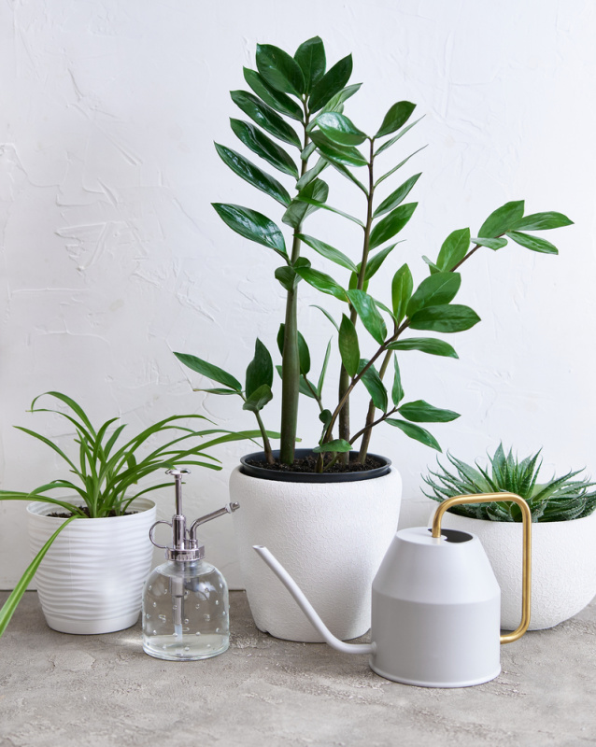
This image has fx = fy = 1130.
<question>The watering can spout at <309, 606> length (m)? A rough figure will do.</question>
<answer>0.14 m.</answer>
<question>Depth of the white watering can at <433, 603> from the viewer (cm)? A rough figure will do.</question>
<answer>96 cm.</answer>
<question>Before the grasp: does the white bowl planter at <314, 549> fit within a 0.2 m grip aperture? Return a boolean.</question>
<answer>True</answer>
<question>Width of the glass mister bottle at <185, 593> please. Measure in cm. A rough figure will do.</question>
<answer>8 cm.</answer>
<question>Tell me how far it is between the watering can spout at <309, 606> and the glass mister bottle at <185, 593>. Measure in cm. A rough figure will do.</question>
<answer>12 cm.</answer>
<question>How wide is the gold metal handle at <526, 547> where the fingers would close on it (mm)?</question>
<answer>86 mm.</answer>
